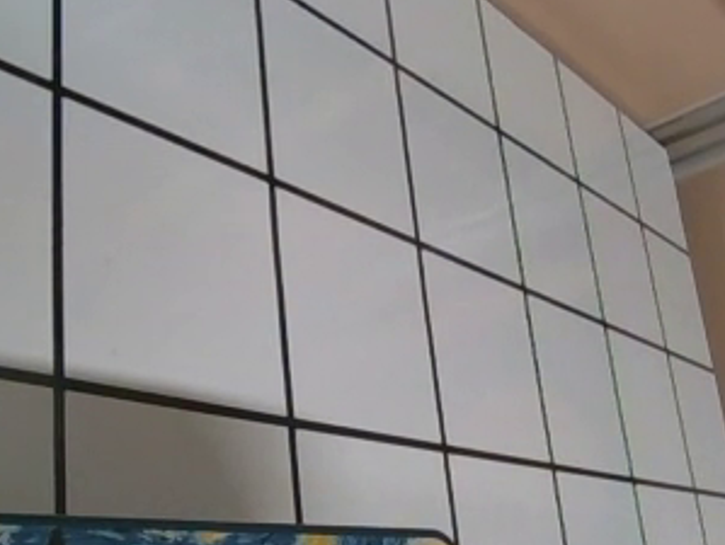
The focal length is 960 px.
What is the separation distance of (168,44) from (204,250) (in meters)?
0.082

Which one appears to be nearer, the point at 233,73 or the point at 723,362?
the point at 233,73

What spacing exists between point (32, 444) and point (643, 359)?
0.473 m

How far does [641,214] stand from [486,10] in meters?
0.214

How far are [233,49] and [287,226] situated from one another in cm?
7.6

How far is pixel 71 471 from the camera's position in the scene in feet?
0.888

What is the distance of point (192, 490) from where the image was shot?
304mm

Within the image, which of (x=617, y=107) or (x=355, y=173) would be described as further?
(x=617, y=107)

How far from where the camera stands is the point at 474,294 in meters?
0.490

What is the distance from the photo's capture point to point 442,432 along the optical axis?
42.8cm

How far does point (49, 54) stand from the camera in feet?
1.043

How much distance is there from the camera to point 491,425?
1.519ft

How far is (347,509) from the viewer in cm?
36.0

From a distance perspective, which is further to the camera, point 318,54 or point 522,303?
point 522,303

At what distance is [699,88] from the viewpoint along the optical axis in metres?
0.820

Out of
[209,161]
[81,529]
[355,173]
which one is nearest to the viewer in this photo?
[81,529]

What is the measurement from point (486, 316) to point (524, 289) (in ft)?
0.180

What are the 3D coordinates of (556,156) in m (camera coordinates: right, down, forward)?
(0.124, -0.074, 0.632)

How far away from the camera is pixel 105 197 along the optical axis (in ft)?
1.038

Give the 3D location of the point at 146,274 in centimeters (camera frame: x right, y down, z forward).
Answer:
(-7.2, 0.1, 31.9)

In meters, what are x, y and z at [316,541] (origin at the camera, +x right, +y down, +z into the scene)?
(-0.011, 0.066, 0.230)

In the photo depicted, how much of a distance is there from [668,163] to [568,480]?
0.400 m

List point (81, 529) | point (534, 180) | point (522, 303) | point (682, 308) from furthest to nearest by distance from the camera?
point (682, 308) > point (534, 180) > point (522, 303) > point (81, 529)
